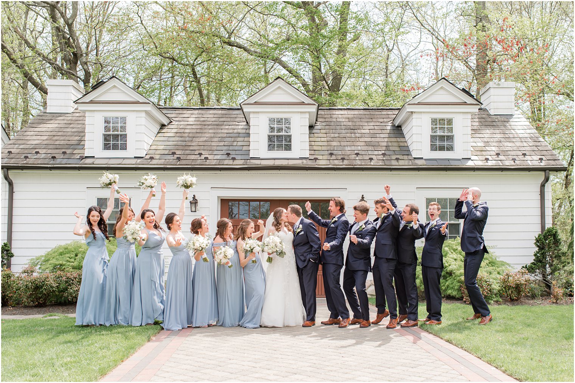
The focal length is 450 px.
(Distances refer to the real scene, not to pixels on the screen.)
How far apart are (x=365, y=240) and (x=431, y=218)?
1.38 meters

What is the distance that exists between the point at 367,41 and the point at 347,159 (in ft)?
43.8

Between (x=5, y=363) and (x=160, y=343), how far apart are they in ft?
6.11

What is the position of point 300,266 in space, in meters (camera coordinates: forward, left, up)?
(7.80, -0.22, -1.30)

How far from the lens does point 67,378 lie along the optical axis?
4.72 metres

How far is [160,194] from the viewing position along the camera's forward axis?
12.0 meters

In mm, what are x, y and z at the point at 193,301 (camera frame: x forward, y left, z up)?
(7734, 1618, -1891)

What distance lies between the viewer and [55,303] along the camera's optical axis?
10.3 m

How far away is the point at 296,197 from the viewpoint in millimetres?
12031

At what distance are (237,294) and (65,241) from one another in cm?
633

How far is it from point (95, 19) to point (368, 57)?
13.2 m

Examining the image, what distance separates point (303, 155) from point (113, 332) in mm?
6984

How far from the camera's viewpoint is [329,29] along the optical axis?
66.8 ft

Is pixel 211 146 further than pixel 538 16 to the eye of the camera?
No

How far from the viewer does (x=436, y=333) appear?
692 cm

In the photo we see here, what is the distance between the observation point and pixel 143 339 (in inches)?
252

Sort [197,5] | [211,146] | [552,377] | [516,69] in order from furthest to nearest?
[197,5]
[516,69]
[211,146]
[552,377]

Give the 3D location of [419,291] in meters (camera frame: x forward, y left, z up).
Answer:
(10.80, -3.16, -2.39)

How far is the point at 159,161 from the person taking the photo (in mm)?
12016

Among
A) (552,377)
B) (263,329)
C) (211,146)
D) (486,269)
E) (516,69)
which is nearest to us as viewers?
(552,377)

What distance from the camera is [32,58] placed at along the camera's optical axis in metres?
20.2

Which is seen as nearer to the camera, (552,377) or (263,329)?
(552,377)
